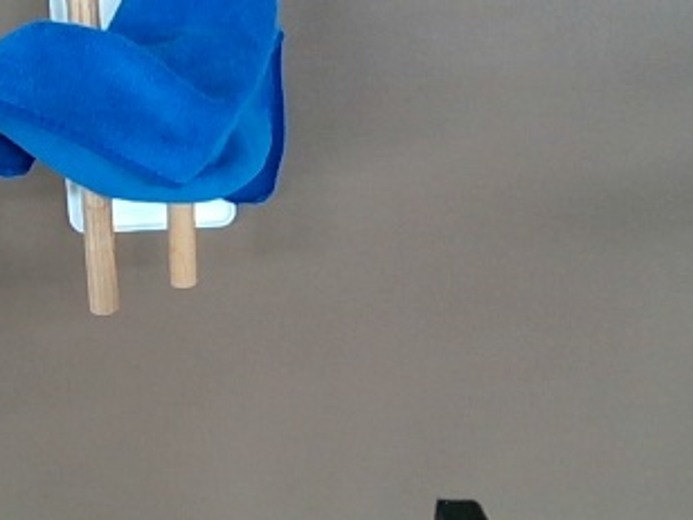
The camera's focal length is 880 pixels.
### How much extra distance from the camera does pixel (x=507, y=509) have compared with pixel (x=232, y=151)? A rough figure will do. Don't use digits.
twenty-seven centimetres

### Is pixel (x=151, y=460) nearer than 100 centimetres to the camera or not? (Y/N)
Y

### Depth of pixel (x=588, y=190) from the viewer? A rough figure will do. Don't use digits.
sixty centimetres

